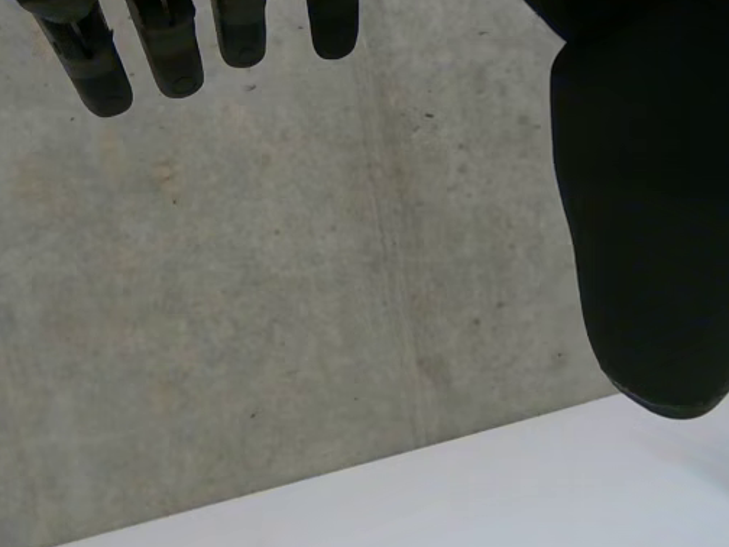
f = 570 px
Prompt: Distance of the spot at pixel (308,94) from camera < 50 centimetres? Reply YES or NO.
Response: NO

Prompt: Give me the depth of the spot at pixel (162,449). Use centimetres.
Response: ~68.5 centimetres

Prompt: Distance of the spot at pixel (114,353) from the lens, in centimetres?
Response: ~65.9 centimetres

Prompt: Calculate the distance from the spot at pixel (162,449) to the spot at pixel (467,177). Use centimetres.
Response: ~50.9 centimetres

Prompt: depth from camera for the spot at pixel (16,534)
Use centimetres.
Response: ~65.7 centimetres

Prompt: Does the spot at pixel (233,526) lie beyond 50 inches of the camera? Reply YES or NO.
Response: NO

